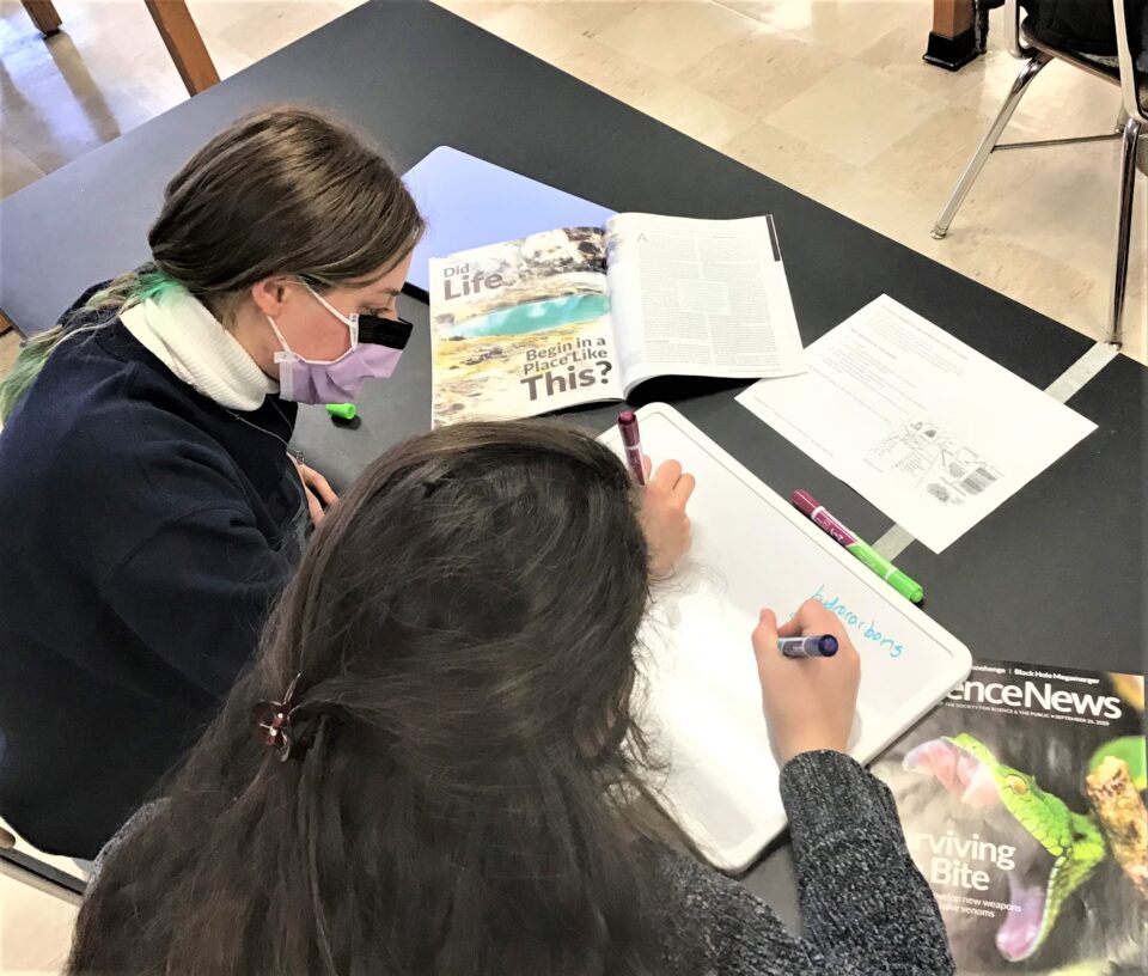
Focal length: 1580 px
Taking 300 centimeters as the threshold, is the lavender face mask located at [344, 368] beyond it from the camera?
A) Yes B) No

B

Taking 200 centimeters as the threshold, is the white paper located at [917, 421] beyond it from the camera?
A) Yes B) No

B

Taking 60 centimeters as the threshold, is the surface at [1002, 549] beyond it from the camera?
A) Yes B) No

A

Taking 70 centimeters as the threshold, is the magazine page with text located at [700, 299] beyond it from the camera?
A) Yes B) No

A

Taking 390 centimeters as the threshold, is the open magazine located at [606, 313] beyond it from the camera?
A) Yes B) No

B

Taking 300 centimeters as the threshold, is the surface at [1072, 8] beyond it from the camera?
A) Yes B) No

B

